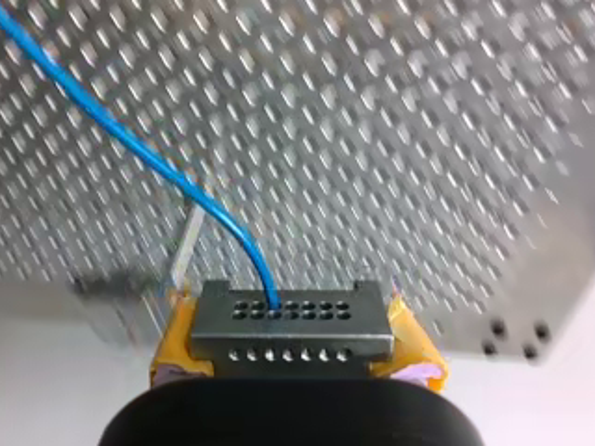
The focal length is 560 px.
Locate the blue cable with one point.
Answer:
[157,168]

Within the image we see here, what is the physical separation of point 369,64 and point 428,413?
210 millimetres

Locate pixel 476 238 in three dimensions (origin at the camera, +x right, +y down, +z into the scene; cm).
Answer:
(10.9, 1.0, 34.5)

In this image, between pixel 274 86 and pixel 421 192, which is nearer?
pixel 274 86

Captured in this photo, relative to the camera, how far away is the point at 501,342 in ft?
1.388

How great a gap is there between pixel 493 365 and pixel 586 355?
72 millimetres

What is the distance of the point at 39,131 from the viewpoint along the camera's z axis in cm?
31.8

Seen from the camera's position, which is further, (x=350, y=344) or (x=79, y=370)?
(x=79, y=370)

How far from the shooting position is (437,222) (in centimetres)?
33.8

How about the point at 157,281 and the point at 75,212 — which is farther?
the point at 157,281

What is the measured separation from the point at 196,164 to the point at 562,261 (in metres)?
0.231

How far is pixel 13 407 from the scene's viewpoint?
61.3cm

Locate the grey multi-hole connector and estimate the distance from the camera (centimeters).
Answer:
[292,314], 12.8 centimeters

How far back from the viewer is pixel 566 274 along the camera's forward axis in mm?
359

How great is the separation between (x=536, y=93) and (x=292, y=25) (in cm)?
11.9

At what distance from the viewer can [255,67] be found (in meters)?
0.274

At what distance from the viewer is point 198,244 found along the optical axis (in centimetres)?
37.3

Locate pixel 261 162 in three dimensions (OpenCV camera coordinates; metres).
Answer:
(-0.021, -0.034, 0.319)

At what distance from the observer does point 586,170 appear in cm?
29.9
